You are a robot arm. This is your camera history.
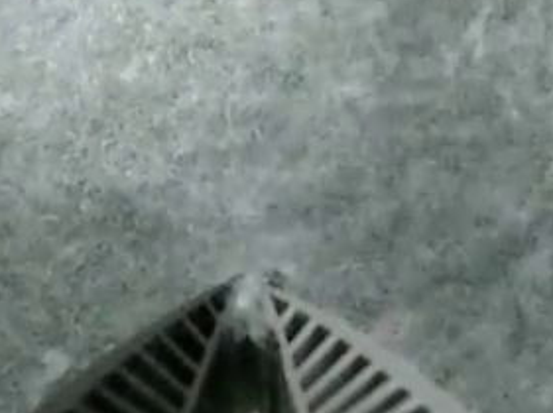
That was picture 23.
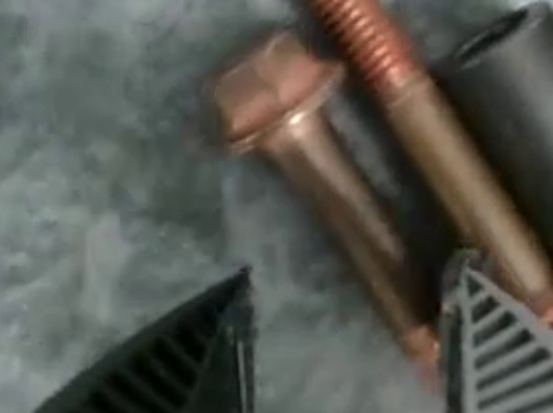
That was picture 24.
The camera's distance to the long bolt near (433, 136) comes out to 121mm.
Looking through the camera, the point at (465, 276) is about 122mm away.
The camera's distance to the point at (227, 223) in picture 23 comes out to 170mm.
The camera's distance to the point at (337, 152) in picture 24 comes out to 124mm.
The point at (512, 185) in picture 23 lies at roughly 168mm from the camera.
